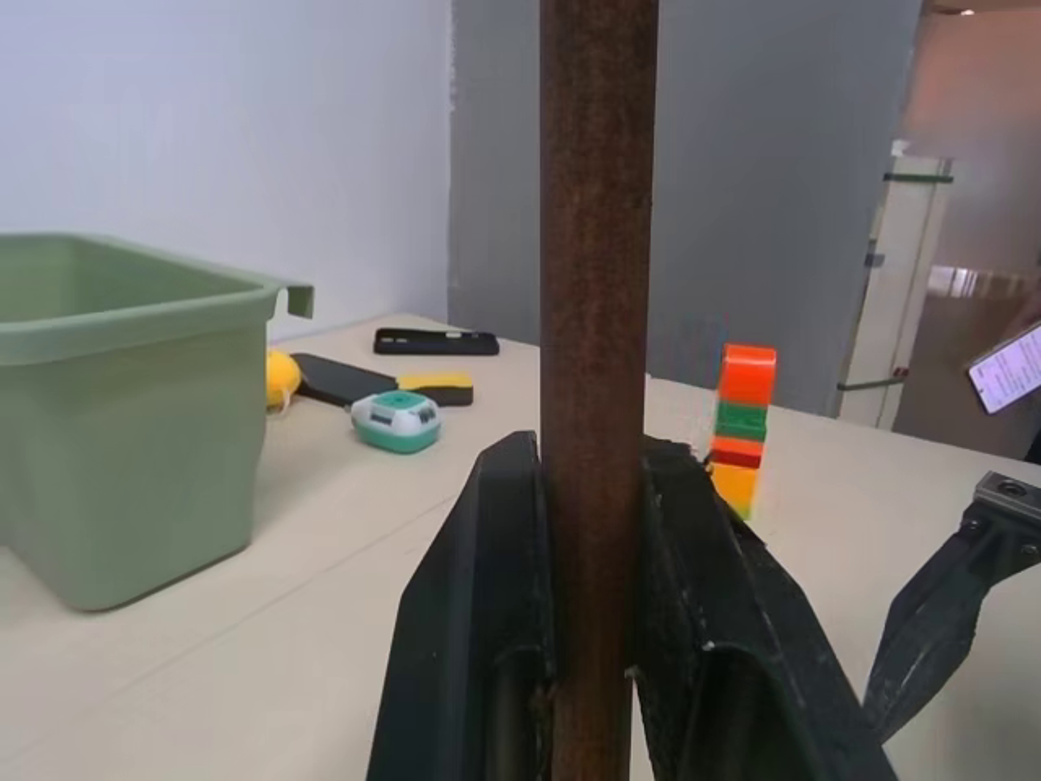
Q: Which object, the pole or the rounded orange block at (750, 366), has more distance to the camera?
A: rounded orange block
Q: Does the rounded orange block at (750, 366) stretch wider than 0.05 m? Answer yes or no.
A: no
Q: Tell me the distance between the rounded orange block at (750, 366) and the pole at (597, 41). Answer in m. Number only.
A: 0.358
